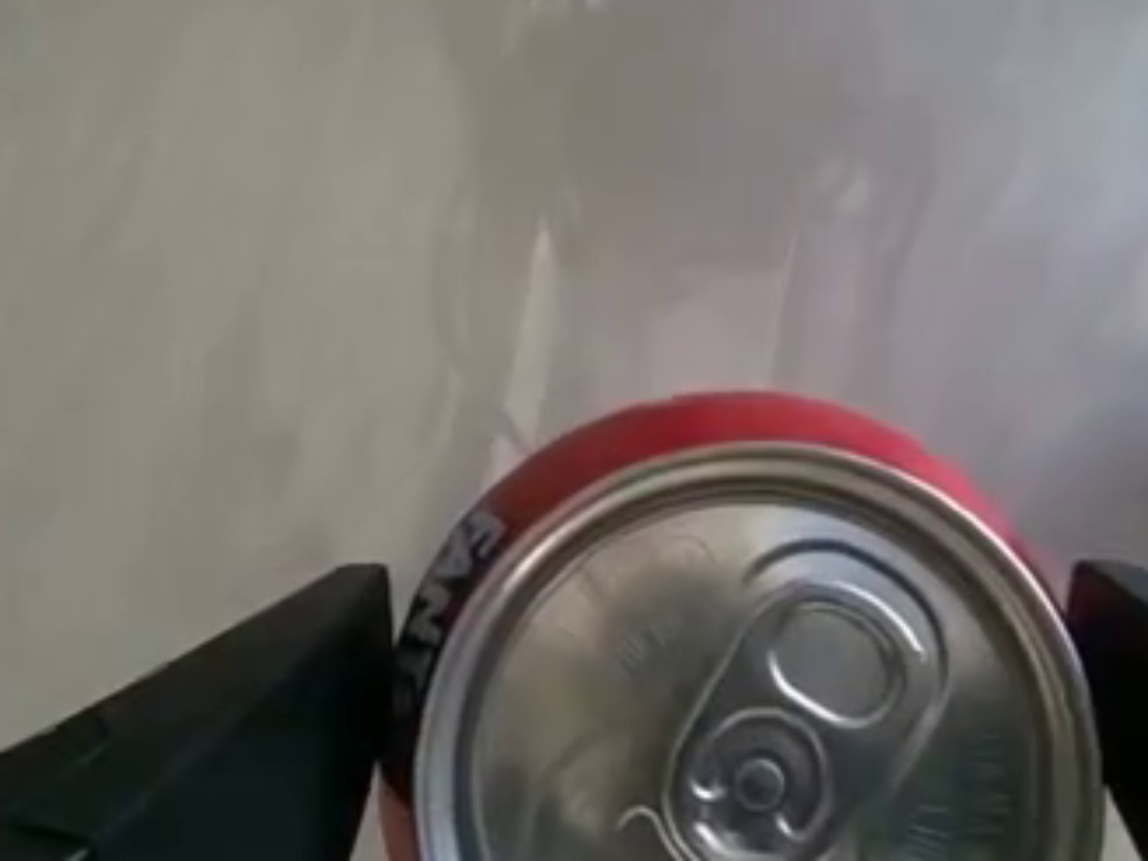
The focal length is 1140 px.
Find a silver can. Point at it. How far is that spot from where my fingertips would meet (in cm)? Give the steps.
Where the fingertips would meet: pixel (744, 608), depth: about 10.9 cm
Silver can: pixel (761, 747), depth: about 8.5 cm
Ahead = object depth - fingertip depth = 8.5 - 10.9 = -2.4 cm
Right of the fingertips: about -0.1 cm
Down from the fingertips: about 0.7 cm
Straight-line distance = sqrt(ahead^2 + right^2 + down^2) = sqrt((-2.4)^2 + (-0.1)^2 + 0.7^2) = 2.5 cm
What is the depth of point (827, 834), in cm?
8.6
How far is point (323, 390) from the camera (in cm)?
21.3
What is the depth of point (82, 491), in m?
0.211
